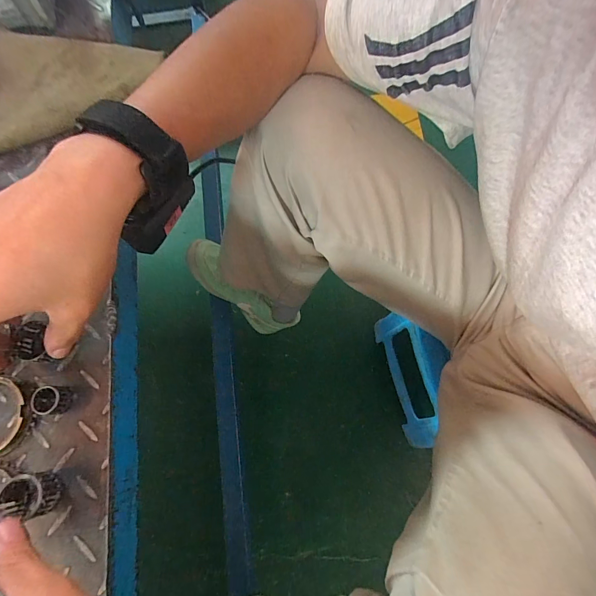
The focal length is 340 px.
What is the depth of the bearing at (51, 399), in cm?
26.1
